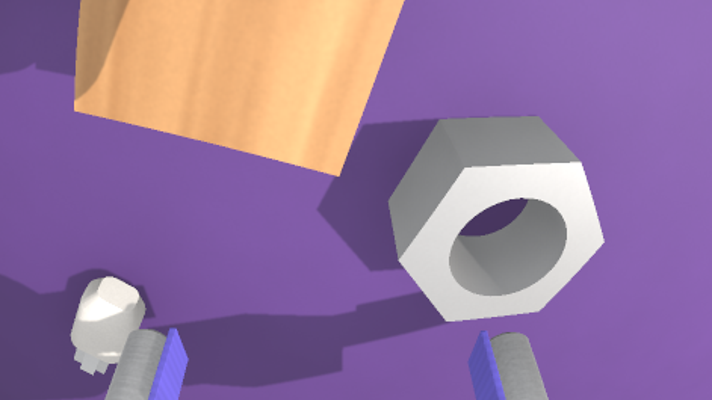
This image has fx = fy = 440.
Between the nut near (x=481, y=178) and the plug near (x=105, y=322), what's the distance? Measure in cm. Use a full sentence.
A string stretched from the nut near (x=481, y=178) to the plug near (x=105, y=322) would measure 9.9 cm.

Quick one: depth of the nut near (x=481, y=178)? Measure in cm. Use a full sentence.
The nut near (x=481, y=178) has a depth from the camera of 7.2 cm.

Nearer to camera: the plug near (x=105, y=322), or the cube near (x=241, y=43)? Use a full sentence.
Between the plug near (x=105, y=322) and the cube near (x=241, y=43), the one closer to the camera is the cube.

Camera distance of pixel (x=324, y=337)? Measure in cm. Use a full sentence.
Pixel (x=324, y=337) is at a depth of 12.5 cm.

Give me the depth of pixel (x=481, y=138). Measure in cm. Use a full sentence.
From where the picture was taken, pixel (x=481, y=138) is about 8.0 cm away.

